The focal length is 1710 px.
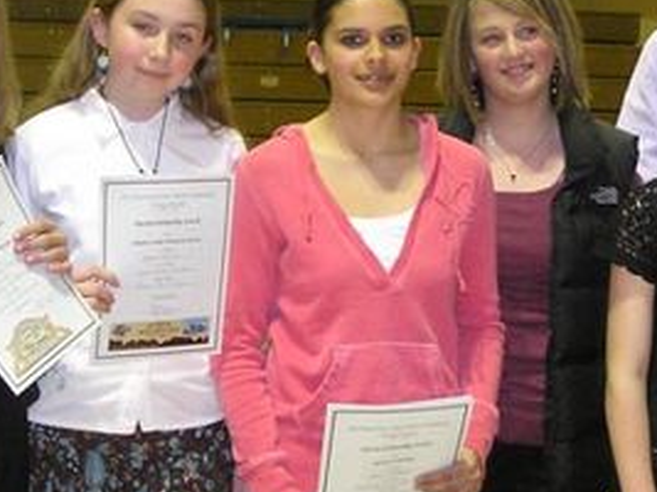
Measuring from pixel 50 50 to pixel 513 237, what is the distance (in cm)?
1088

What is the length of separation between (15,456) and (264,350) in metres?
0.44

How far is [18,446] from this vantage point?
2852 mm

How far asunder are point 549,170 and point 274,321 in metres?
0.60

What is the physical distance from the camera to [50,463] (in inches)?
114

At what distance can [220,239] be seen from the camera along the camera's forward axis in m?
2.85

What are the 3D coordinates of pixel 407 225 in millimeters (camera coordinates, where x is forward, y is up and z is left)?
(2884, 35, -133)

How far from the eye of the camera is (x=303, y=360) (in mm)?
2831

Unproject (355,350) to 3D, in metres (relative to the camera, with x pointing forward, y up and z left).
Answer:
(2.80, -0.17, -0.04)

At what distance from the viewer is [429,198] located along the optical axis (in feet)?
9.49

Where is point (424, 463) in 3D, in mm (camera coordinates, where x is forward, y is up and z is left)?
(2797, -356, -157)

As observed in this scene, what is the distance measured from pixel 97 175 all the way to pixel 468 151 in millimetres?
634

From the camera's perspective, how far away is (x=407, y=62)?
296 cm

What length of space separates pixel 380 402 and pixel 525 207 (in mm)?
491

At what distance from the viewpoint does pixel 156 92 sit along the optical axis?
2944 mm

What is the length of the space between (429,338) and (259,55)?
11.2 metres

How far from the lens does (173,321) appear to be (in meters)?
2.83

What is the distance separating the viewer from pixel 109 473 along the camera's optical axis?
9.43 feet
